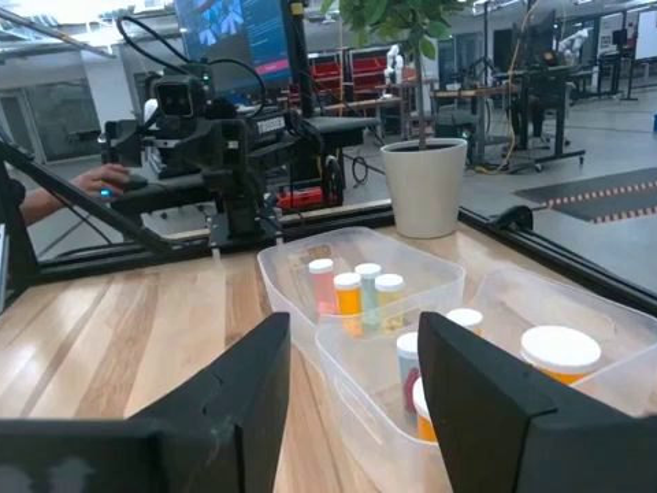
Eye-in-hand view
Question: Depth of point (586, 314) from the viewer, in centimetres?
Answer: Roughly 46.0 centimetres.

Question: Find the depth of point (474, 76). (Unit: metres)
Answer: 4.516 metres, roughly.

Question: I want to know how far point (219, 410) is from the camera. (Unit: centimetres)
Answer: Around 6.1 centimetres.

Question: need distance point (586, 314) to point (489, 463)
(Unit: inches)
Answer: I'd say 18.1 inches.

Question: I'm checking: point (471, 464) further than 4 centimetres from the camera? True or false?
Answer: True.

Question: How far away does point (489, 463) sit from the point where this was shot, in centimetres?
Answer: I'd say 6.7 centimetres.

